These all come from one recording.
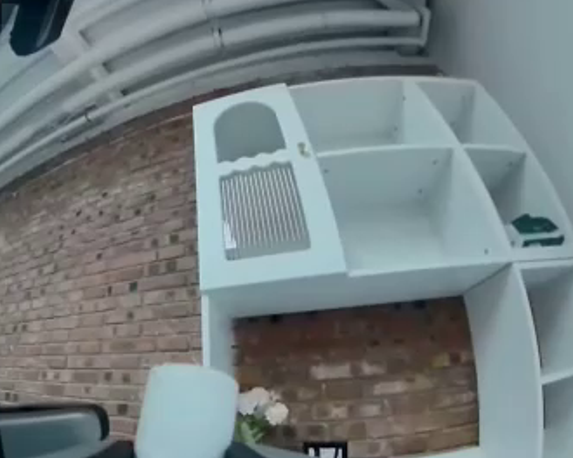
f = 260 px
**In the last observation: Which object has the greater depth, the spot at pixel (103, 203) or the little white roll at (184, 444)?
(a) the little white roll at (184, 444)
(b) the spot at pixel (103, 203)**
b

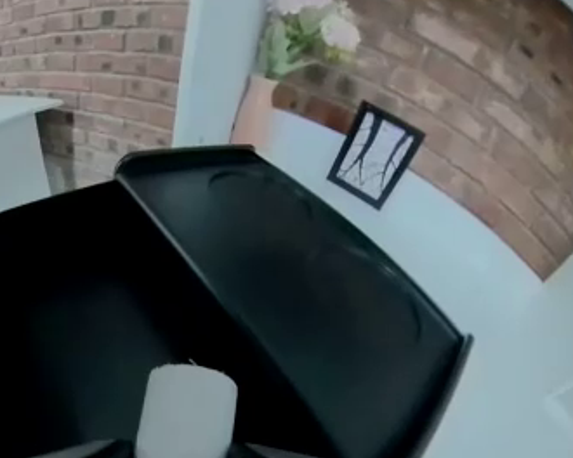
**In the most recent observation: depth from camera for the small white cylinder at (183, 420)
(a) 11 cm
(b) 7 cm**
b

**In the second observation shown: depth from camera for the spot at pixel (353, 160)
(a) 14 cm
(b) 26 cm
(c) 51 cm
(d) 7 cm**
c

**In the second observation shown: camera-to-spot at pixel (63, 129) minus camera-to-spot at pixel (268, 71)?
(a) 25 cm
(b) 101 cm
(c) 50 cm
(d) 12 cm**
a

